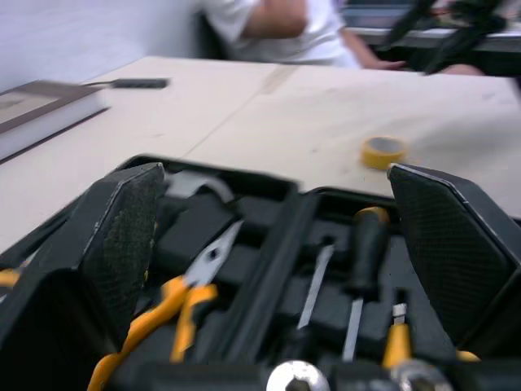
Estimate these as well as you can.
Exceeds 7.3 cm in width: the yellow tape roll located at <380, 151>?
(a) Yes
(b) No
b
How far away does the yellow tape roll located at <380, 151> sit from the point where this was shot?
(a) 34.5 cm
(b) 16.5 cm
a
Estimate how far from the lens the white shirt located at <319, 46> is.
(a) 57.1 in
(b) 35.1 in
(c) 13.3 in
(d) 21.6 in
b
